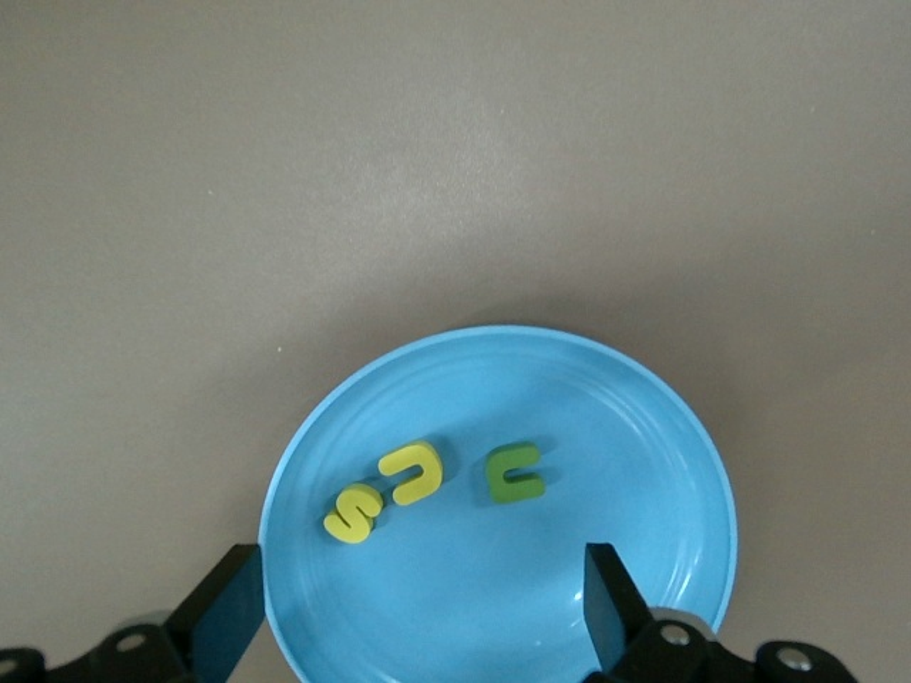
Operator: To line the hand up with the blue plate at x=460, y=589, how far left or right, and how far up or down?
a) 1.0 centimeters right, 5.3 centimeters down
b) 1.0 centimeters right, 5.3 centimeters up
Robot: a) 1.0 centimeters right, 5.3 centimeters down
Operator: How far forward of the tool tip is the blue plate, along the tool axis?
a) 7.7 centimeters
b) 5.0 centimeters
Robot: a) 7.7 centimeters
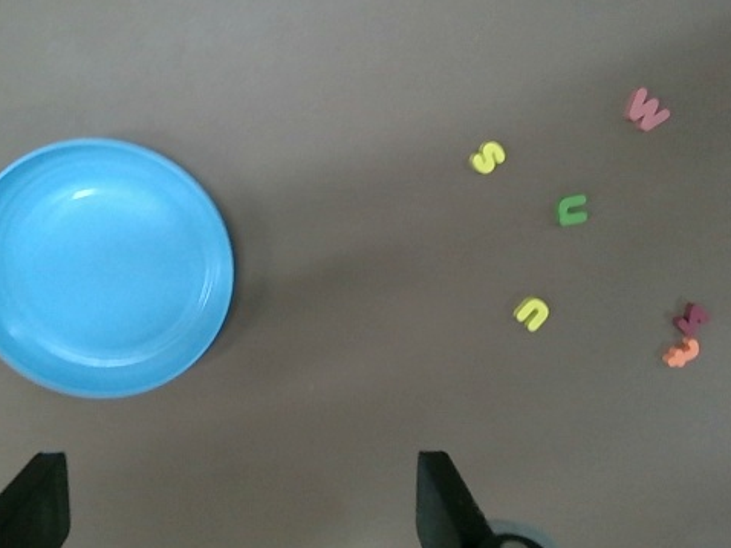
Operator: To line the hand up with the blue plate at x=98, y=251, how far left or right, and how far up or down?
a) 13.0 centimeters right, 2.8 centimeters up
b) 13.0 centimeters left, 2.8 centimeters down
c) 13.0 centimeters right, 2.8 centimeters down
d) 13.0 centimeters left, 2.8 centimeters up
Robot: d) 13.0 centimeters left, 2.8 centimeters up
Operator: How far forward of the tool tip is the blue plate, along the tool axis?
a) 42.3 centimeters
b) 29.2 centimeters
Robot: b) 29.2 centimeters
